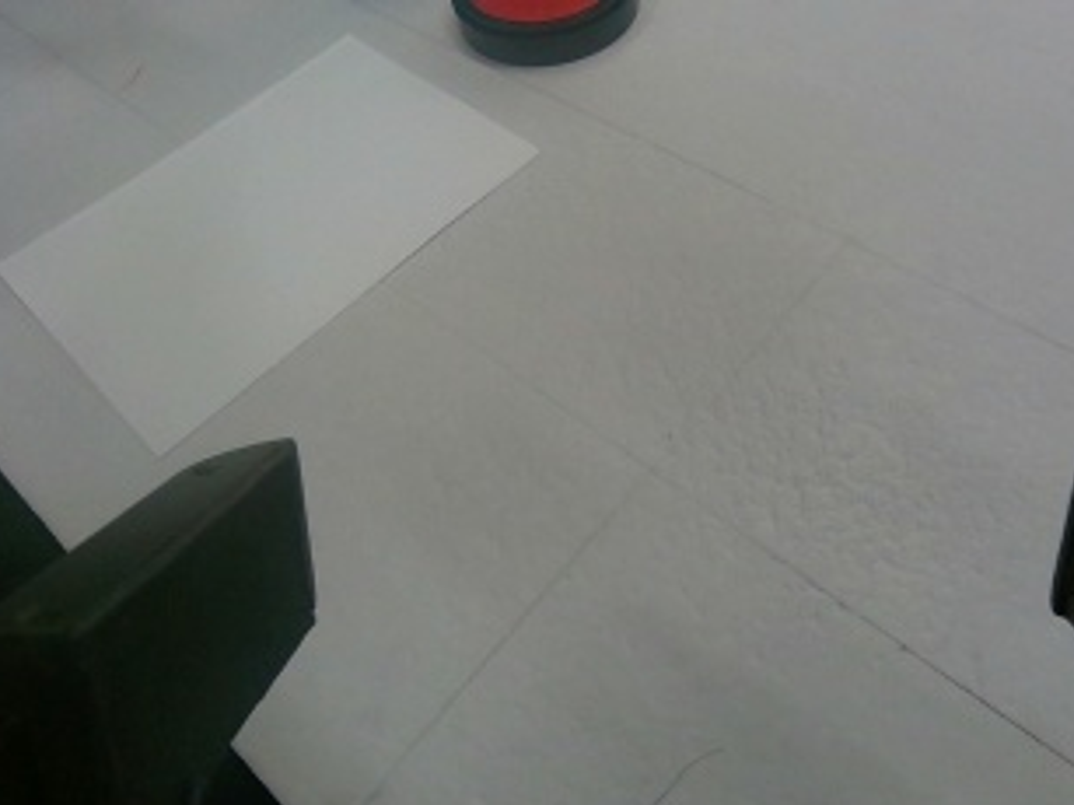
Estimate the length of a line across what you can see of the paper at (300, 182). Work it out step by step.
Physical span ≈ 14.6 cm
Edges: (77, 363), (425, 82)
Span in pixels = √((425 − 77)² + (363 − 82)²) = 447 px
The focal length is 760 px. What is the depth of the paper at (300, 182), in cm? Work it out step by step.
Distance from the camera = focal length × physical span ÷ span in pixels = 760 × 14.6 ÷ 447 = 24.8 cm
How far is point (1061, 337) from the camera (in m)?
0.196
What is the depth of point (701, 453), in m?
0.189
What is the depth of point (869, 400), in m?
0.193
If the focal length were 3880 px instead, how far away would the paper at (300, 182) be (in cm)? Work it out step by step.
Distance from the camera = focal length × physical span ÷ span in pixels = 3880 × 14.6 ÷ 447 = 126.7 cm
